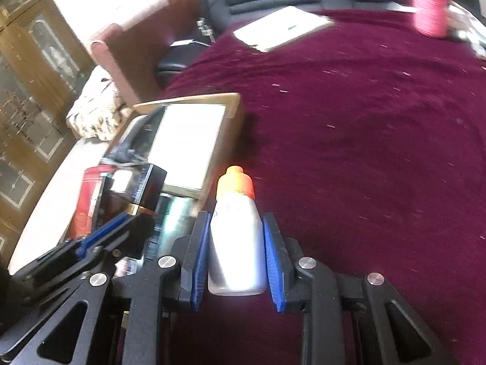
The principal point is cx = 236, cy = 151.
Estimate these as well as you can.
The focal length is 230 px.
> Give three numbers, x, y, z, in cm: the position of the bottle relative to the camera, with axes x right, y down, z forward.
0.2, 3.1, 10.1
